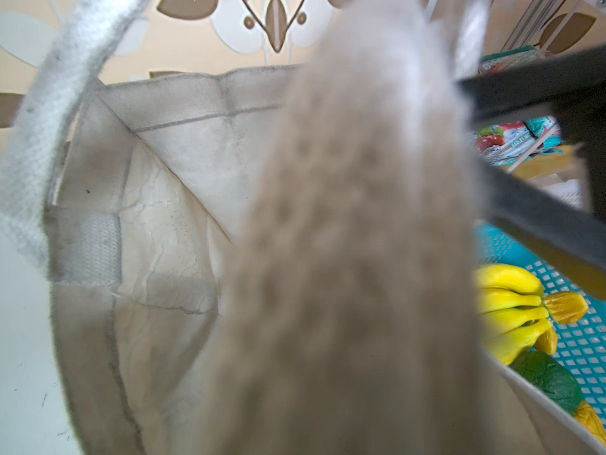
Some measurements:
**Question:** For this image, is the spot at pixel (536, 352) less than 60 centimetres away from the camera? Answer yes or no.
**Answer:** Yes.

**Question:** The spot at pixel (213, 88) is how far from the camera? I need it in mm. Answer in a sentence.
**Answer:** From the viewpoint of this photo, the spot at pixel (213, 88) is 161 millimetres away.

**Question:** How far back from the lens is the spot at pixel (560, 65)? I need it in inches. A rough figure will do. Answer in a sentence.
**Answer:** The depth of the spot at pixel (560, 65) is 2 inches.

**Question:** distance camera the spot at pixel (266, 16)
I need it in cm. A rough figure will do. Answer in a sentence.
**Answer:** In camera coordinates, the spot at pixel (266, 16) has a depth of 41 centimetres.

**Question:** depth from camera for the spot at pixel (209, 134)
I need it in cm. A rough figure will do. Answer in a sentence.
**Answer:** Along the camera's viewing axis, the spot at pixel (209, 134) is 18 centimetres out.

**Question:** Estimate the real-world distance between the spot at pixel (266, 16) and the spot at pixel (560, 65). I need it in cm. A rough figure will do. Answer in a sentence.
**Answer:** From the spot at pixel (266, 16) to the spot at pixel (560, 65) it is 46 centimetres.

